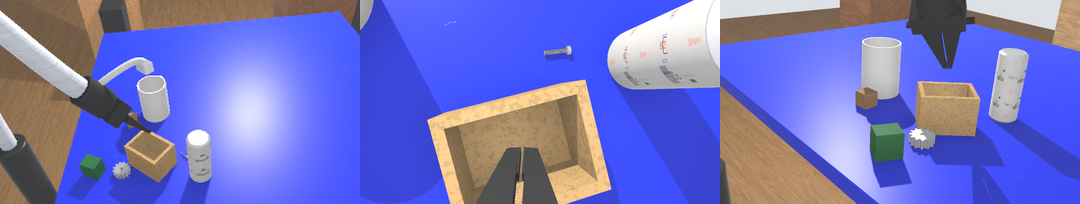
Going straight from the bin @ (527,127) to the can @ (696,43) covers 148 mm.
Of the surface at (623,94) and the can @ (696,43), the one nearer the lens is the can @ (696,43).
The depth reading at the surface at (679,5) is 282 mm.
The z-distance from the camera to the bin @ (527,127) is 260 mm.
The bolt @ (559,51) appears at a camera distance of 259 mm.
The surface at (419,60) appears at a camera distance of 247 mm.
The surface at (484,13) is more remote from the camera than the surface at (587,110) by 57 mm.
